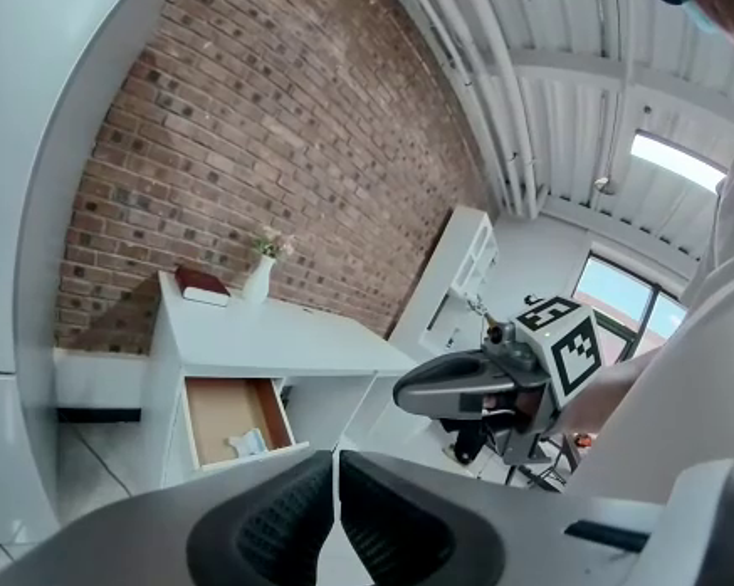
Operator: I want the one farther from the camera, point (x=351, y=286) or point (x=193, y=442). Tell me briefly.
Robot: Probably point (x=351, y=286).
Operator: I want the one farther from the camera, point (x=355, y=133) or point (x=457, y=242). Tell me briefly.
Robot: Probably point (x=457, y=242).
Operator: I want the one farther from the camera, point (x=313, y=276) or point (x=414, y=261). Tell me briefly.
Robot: Probably point (x=414, y=261).
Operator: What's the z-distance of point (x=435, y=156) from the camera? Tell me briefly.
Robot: It's 190 cm away.
